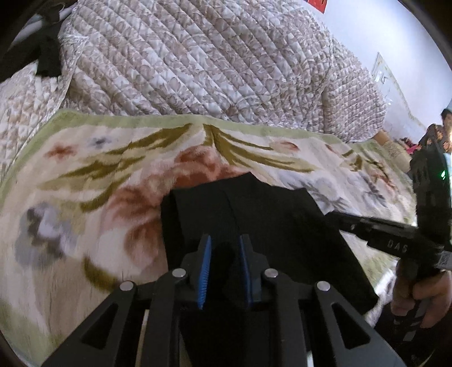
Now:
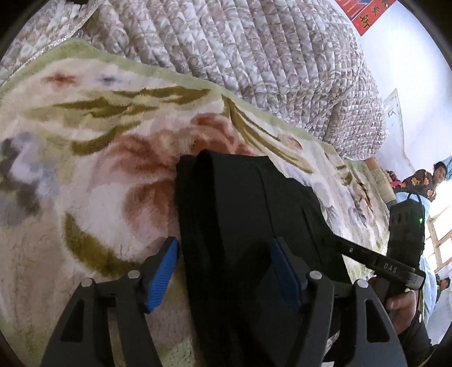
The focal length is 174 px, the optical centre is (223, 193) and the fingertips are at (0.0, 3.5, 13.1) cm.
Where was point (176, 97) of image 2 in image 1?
[160, 141]
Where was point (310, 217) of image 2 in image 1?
[301, 219]
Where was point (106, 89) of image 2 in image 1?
[99, 152]
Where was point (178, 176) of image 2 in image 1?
[162, 213]
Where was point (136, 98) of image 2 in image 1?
[125, 154]
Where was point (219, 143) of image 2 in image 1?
[199, 174]
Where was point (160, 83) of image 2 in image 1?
[144, 132]
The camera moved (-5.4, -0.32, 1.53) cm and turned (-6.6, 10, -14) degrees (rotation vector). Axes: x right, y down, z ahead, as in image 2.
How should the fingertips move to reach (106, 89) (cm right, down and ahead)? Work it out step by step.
Same point in image 1: (99, 152)
Lens distortion: too large to triangulate
Estimated depth ≈ 15.6 cm
Right of the camera ≈ -15.0 cm
Down from the camera ≈ -13.5 cm
Offset = (right, down, depth) - fingertips = (-15.0, -13.5, 15.6) - (0.0, 3.5, 13.1) = (-15.0, -17.0, 2.5) cm
Between the fingers? no
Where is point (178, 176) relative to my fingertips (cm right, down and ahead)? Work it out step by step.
Same point in image 1: (162, 213)
Lens distortion: small
With the camera's turn undone = (162, 213) rotated by (6.6, -10, 14) degrees = (125, 173)
Parallax in x = 125 - 178 = -53 px
Pixels from centre = 125 - 223 = -98 px
Depth = (focal length × move right - pixels from centre × move ahead) / parallax = (174 × (-5.4) - (-98) × 1.53) / (-53) = (-939.6 - (-149.94)) / (-53) = -789.66 / (-53) = 14.9 cm
Right of the camera ≈ -3.9 cm
Down from the camera ≈ -1.6 cm
Offset = (right, down, depth) - fingertips = (-3.9, -1.6, 14.9) - (0.0, 3.5, 13.1) = (-3.9, -5.1, 1.8) cm
Between the fingers? no
